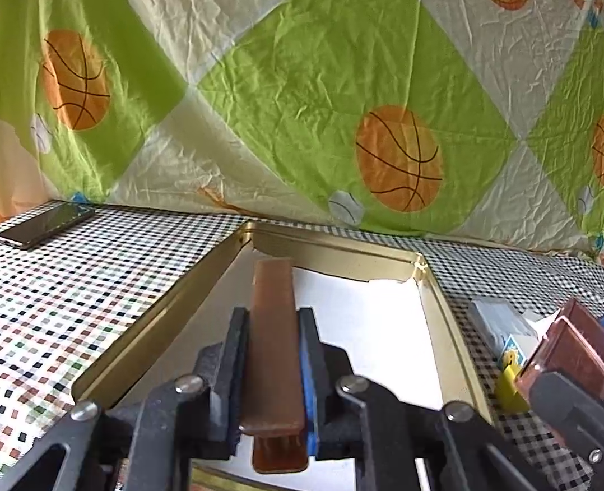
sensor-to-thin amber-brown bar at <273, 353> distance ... 101 mm
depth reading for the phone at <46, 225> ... 366 mm
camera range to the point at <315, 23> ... 406 mm
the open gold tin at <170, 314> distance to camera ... 217 mm
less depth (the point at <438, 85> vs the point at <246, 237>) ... The point at <246, 237>
